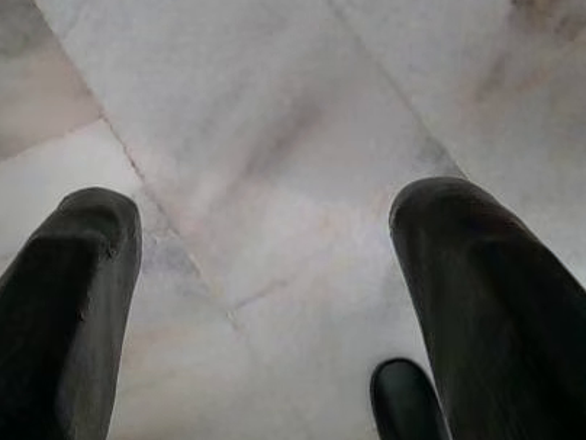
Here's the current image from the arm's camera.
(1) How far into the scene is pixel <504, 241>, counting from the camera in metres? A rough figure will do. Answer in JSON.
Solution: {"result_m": 0.08}
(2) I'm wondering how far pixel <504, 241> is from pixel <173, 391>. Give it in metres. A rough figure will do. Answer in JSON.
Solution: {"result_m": 0.65}
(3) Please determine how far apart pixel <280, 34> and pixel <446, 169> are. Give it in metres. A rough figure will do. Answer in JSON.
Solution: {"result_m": 0.26}
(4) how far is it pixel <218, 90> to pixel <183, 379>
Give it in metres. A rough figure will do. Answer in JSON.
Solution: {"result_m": 0.35}
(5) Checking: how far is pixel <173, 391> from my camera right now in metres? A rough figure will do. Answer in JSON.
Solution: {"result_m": 0.68}
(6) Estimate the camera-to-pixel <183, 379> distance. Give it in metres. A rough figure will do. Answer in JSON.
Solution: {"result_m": 0.68}
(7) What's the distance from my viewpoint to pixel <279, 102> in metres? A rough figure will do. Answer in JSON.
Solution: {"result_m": 0.73}
